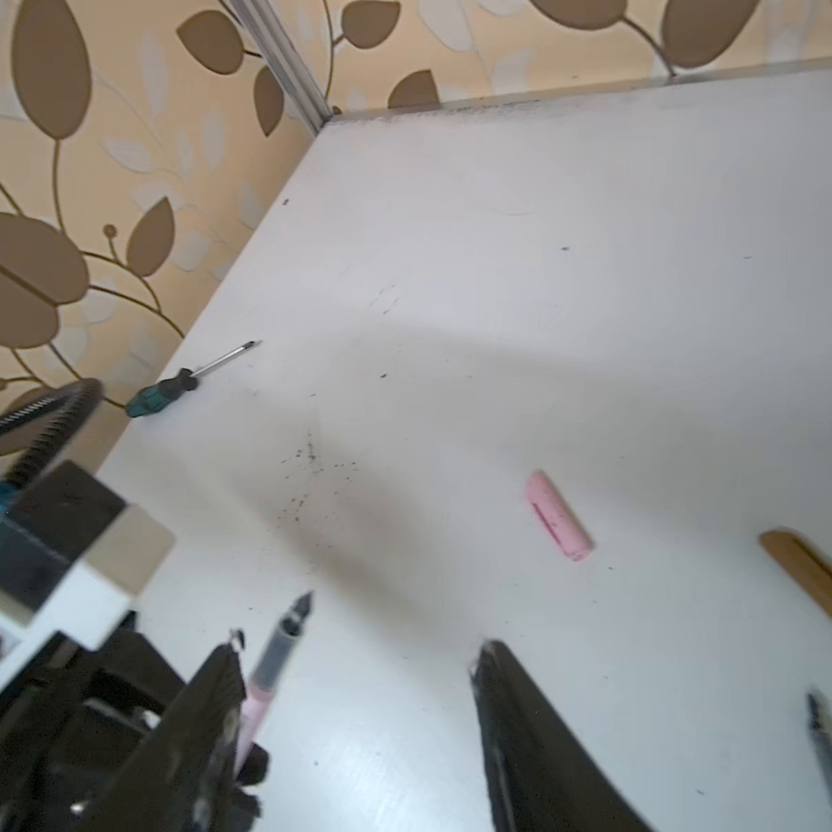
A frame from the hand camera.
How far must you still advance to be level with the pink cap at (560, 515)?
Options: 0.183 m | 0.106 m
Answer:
0.183 m
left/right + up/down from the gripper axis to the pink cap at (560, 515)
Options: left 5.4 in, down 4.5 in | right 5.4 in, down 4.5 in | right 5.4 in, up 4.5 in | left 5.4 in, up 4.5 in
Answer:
right 5.4 in, down 4.5 in
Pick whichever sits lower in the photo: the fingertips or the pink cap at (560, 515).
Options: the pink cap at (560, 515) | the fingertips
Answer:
the fingertips
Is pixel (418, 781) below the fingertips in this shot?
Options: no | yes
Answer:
yes
